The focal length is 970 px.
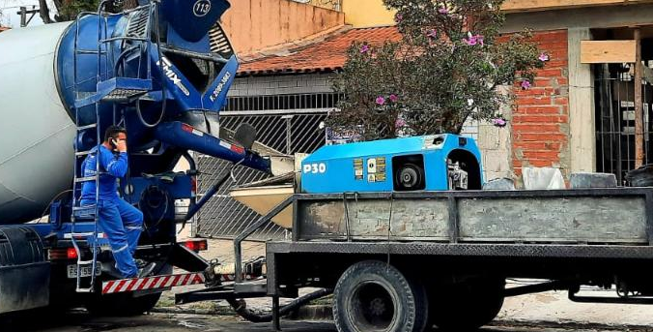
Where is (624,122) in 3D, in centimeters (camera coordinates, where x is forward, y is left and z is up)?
(1447, -449, 65)

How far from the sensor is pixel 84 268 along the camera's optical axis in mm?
9713

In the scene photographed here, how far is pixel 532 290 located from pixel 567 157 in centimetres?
552

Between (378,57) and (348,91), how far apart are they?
0.54 meters

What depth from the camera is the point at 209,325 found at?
10.7 meters

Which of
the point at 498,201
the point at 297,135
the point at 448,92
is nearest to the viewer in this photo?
the point at 498,201

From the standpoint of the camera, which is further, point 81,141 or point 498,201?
point 81,141

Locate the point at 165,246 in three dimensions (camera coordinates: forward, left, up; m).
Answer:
(10.61, 1.74, -0.86)

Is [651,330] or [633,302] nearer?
[633,302]

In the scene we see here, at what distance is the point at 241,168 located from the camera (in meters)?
15.8

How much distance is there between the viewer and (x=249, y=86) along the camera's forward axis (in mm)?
17373

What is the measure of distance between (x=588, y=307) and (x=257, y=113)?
309 inches

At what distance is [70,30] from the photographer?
10307 millimetres

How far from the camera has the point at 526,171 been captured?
27.7ft

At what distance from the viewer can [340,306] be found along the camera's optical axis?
8.29m

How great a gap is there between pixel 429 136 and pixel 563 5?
585cm

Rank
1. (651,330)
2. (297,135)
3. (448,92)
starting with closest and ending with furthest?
(651,330), (448,92), (297,135)

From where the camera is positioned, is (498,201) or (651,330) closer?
(498,201)

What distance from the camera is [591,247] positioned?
710 cm

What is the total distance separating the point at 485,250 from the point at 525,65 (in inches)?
179

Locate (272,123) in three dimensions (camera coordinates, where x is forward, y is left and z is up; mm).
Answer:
(17041, 936, 747)

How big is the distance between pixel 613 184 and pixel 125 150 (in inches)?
184

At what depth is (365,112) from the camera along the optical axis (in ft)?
37.8
